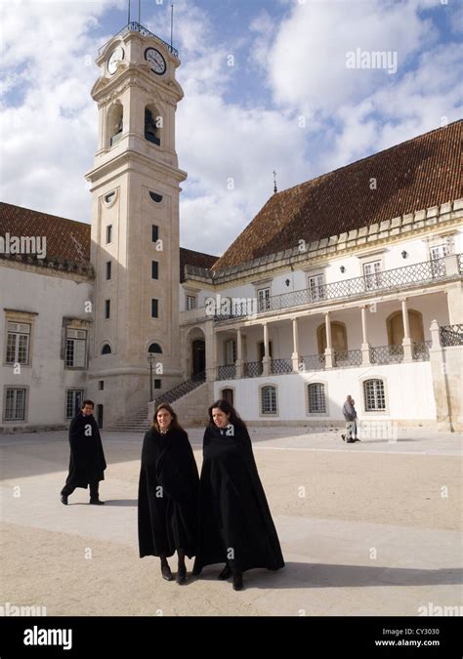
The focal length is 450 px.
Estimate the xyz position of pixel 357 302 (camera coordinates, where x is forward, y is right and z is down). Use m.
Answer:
(22.67, 6.36, -1.37)

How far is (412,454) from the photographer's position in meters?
11.3

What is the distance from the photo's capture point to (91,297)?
29.7 metres

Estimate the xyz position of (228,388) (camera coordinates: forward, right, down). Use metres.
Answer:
(27.02, -0.20, 3.51)

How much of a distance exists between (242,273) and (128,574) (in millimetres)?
27592

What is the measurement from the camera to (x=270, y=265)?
29.3m

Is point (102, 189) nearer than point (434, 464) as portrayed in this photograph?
No

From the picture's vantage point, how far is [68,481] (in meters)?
7.29

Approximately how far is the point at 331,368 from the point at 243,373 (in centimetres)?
608

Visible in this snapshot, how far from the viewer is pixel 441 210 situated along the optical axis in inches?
866

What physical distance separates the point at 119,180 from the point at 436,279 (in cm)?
2023

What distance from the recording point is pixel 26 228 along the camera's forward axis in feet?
96.1

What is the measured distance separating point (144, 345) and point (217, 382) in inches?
201

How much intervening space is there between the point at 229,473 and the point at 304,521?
2271 mm

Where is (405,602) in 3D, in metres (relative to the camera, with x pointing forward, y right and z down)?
(3.29, 1.27, 1.99)

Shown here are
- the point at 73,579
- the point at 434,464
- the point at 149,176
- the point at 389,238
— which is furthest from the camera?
the point at 149,176

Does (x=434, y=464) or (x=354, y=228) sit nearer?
(x=434, y=464)

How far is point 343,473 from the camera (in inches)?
361

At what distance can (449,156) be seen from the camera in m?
25.0

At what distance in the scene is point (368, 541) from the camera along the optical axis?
4766 millimetres

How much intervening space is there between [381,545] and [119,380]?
77.7ft

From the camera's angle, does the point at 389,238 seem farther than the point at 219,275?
No

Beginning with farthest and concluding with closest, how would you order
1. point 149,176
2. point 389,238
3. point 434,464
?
point 149,176
point 389,238
point 434,464
